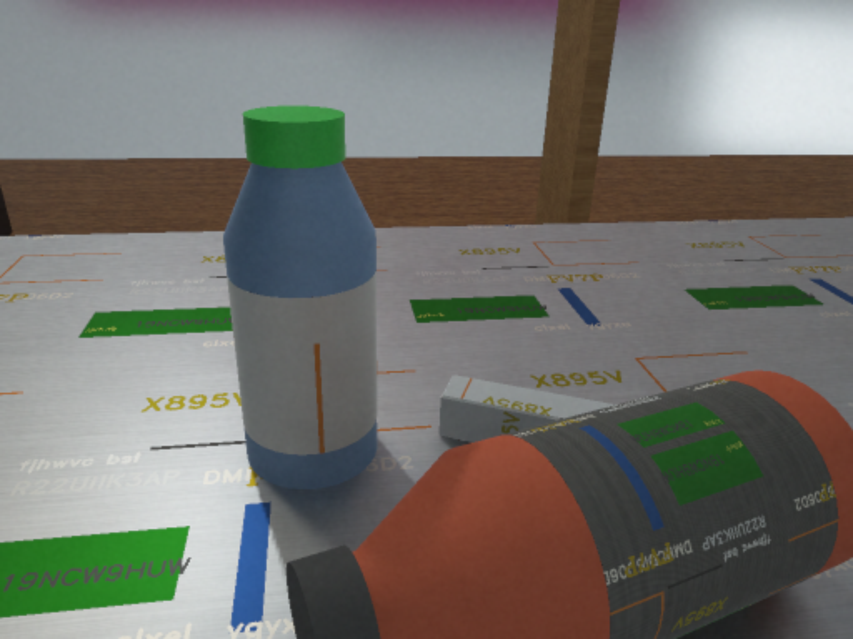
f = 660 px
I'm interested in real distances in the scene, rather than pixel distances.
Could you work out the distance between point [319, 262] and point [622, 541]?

~0.112 metres.

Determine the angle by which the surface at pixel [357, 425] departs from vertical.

~0 deg.

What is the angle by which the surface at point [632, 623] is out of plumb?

~8 deg.

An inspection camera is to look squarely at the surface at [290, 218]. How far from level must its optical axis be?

~25 deg.

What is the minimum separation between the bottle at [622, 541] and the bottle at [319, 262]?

~0.049 metres.

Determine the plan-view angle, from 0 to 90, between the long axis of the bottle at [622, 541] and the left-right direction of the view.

~25 deg.

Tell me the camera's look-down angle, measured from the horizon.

~26 deg.

